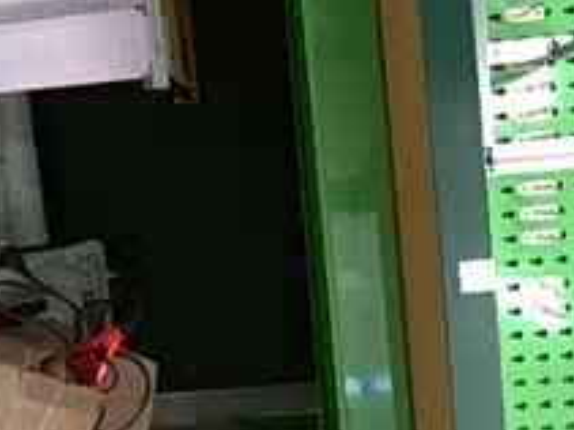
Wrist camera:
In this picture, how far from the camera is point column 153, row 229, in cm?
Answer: 128.0cm.
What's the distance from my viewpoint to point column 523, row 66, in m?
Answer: 1.178m.
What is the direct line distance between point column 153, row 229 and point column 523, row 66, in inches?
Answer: 32.7in.
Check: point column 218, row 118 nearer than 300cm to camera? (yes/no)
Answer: Yes.
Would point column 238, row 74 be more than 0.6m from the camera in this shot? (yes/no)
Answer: Yes.
